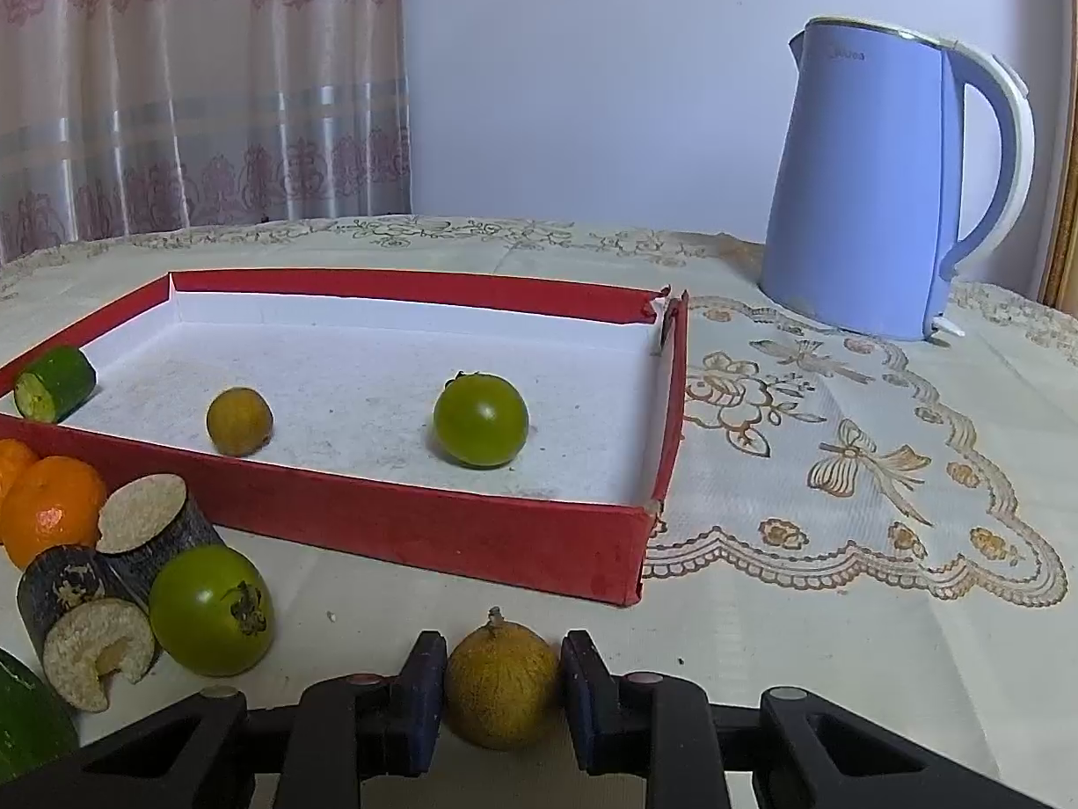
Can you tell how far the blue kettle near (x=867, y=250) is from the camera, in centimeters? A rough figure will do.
about 39 cm
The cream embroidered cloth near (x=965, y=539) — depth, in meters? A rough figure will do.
about 0.22 m
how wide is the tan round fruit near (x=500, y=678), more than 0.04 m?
nope
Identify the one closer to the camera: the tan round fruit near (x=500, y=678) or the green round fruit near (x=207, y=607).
the tan round fruit
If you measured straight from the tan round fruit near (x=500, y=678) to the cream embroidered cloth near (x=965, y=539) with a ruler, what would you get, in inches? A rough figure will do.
about 8 in
